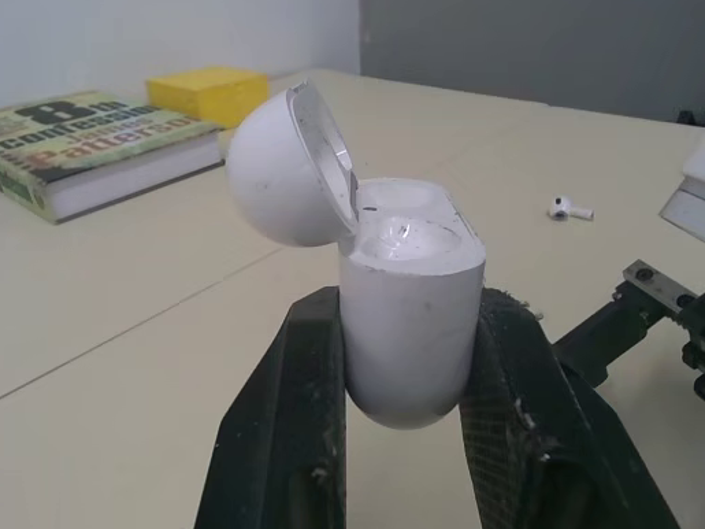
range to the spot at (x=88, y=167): 406mm.
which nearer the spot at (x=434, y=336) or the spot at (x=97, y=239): The spot at (x=434, y=336).
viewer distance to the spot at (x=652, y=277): 189mm.
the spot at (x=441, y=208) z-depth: 78mm.
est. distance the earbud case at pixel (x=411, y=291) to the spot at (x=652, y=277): 156mm.
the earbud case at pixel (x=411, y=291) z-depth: 68mm.
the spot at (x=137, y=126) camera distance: 492mm.
